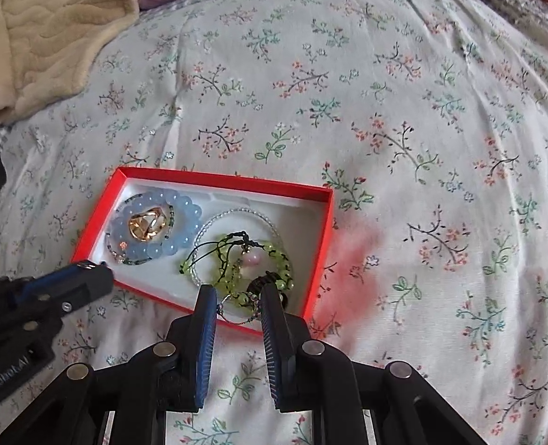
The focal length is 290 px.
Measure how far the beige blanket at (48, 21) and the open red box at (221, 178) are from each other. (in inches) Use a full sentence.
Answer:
The distance of the beige blanket at (48, 21) from the open red box at (221, 178) is about 25.6in.
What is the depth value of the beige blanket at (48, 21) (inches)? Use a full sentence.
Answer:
The distance from the camera to the beige blanket at (48, 21) is 14.7in.
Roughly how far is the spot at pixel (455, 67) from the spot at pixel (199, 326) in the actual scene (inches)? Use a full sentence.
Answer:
Going straight from the spot at pixel (455, 67) to the spot at pixel (199, 326) covers 13.5in.
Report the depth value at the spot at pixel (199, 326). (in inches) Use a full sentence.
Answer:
The distance from the camera to the spot at pixel (199, 326) is 3.4in.
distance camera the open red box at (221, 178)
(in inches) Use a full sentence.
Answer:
From the lens, the open red box at (221, 178) is about 7.6in away.
